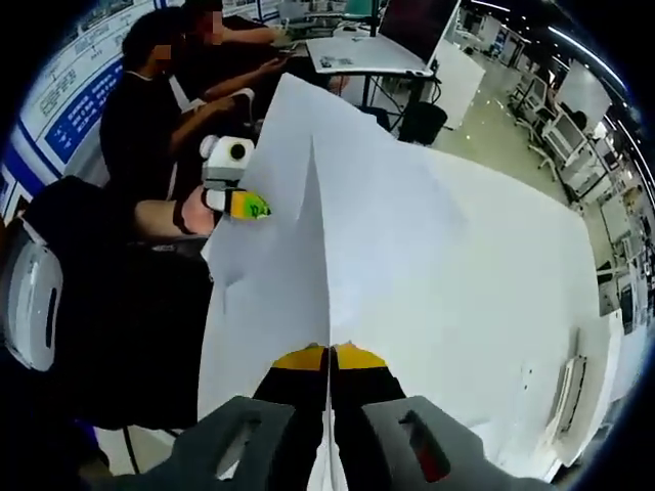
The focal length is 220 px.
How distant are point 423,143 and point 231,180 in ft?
5.506

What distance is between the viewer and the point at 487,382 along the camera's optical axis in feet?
0.768

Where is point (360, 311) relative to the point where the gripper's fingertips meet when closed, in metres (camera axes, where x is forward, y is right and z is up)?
(0.158, 0.034, -0.031)

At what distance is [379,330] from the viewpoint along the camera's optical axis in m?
0.276

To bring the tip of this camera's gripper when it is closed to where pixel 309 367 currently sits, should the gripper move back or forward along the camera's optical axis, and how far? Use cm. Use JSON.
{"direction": "back", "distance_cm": 4.0}

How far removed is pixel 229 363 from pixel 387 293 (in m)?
0.251

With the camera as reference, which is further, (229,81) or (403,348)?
(229,81)

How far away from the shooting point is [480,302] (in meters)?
0.287

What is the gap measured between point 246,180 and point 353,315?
0.729 ft

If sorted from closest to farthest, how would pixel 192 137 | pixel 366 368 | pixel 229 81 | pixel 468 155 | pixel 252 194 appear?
pixel 366 368
pixel 252 194
pixel 192 137
pixel 229 81
pixel 468 155

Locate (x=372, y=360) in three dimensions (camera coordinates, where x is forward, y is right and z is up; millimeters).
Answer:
(93, 21, -54)

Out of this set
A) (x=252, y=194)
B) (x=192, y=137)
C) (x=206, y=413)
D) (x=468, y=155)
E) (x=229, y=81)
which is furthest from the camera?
(x=468, y=155)

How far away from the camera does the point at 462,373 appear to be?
9.65 inches

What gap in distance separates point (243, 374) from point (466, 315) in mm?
348

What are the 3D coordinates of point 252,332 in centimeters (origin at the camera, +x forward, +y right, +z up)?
(27.1, -10.6, -11.8)

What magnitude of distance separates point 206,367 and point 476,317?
431 millimetres

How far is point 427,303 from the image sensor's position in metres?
0.289

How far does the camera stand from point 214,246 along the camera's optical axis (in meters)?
0.292

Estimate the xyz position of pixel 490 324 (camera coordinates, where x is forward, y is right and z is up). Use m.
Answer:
(0.272, 0.276, -0.129)

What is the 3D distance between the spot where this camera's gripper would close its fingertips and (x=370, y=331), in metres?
0.166

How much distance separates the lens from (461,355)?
10.11 inches

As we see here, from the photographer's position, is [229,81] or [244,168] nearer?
[244,168]

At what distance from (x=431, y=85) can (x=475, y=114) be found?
4.009ft

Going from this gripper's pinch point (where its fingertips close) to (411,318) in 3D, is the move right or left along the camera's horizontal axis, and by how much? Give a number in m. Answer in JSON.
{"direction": "right", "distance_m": 0.109}

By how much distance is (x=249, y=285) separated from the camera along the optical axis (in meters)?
0.273

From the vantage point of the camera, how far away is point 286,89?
0.168 meters

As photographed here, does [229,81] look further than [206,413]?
Yes
